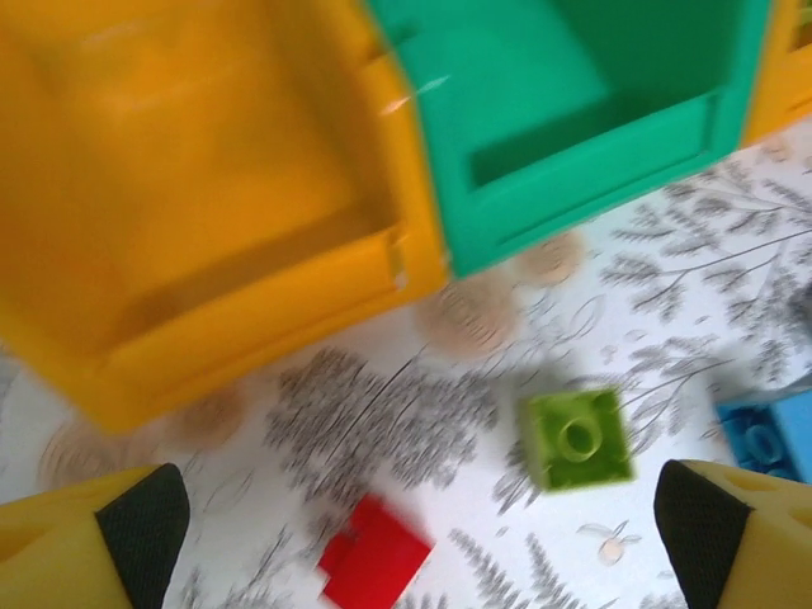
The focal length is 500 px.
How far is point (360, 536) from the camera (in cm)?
15.3
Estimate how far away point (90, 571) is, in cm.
6.8
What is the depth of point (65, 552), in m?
0.064
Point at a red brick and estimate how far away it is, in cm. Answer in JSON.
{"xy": [374, 558], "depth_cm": 14.9}
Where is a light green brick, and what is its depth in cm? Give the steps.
Position in the image: (580, 438)
Edge pixels: (523, 447), (625, 431)
Apparent span = √((625 − 523)² + (447 − 431)²) = 103 px
Real span ≈ 3.6 cm
Depth = focal length × real span / apparent span = 500 × 3.6 / 103 = 17.5 cm
